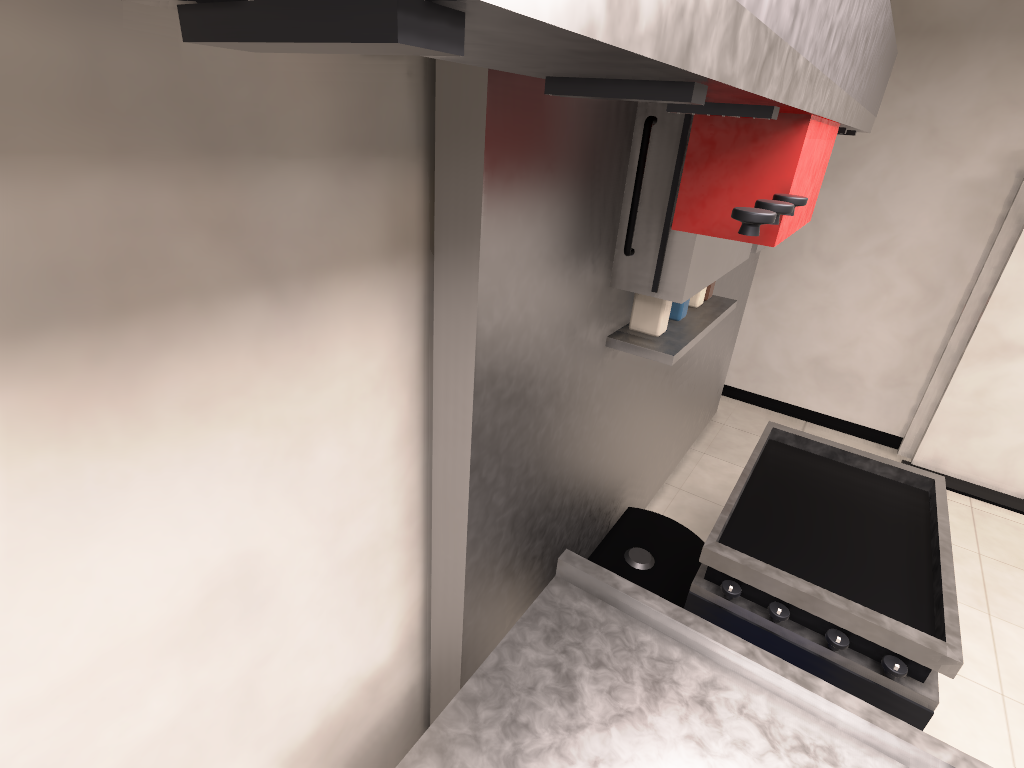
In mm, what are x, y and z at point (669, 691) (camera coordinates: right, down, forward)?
(454, 887, 1565)

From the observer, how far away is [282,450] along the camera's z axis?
3.895 ft

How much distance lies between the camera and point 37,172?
71.1cm

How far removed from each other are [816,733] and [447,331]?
1.484 m

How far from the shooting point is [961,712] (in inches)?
99.38

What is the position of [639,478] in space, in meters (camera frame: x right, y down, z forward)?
(0.773, 0.573, 3.291)

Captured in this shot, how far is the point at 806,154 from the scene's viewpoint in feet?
4.118

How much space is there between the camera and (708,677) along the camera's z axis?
161.4 centimetres

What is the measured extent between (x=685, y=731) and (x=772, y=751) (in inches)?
8.84

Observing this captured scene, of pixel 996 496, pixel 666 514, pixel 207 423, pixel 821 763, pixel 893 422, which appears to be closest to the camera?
pixel 207 423

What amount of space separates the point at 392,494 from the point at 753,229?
115.4 centimetres

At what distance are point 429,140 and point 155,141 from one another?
0.607m

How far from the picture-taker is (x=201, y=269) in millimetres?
925

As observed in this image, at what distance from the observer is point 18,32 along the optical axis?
65.8cm

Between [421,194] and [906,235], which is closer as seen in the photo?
[421,194]

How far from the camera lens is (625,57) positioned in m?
0.424

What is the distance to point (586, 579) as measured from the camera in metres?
1.853

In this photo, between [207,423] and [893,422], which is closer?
[207,423]

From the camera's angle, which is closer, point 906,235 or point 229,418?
point 229,418

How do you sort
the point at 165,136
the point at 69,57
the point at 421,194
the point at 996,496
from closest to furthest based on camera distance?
the point at 69,57
the point at 165,136
the point at 421,194
the point at 996,496

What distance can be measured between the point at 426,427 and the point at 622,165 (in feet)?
3.436

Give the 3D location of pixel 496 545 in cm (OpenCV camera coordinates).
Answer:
(-5.3, 54.9, 184.4)

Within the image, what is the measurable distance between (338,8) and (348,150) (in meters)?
0.905
